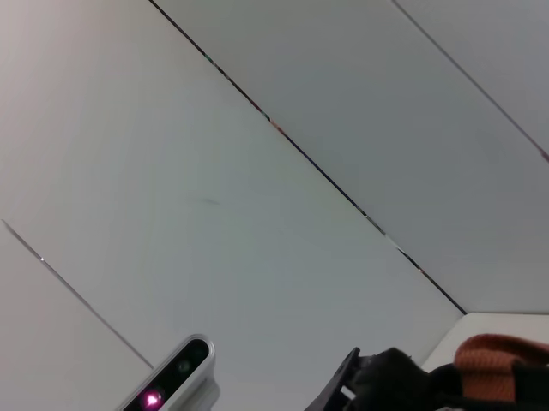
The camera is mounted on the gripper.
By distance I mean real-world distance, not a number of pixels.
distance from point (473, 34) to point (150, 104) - 53 centimetres
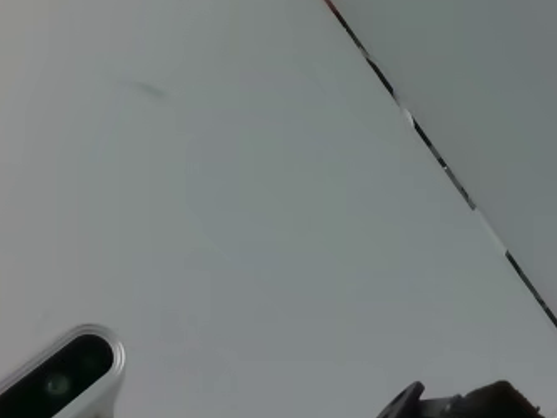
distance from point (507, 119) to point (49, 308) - 37 centimetres
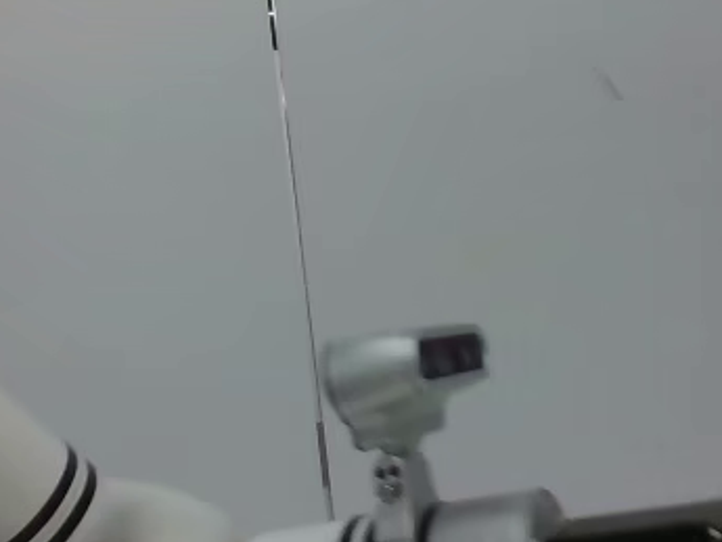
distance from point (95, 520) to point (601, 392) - 46 centimetres
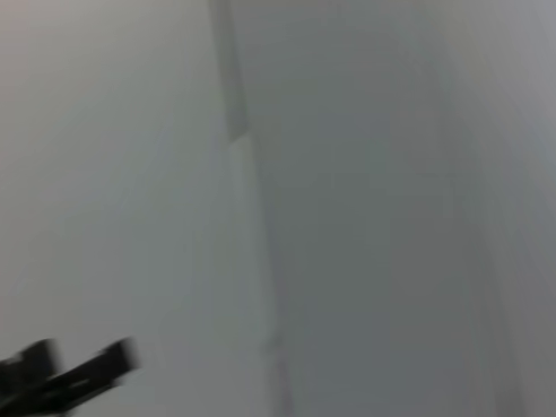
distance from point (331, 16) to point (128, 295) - 42 centimetres
